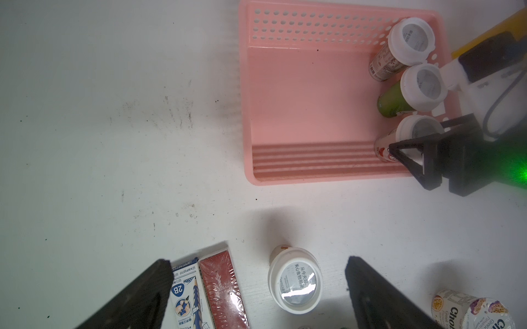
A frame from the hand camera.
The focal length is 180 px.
With respect to the gripper tips, the lateral displacement of the yogurt cup at (460,311) is 30.8cm to the right.
Laterally, the pink basket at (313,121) lies away from the gripper tips by 9.9cm to the right.
The remaining forward travel before the fingers are even with the pink basket is 27.3cm.
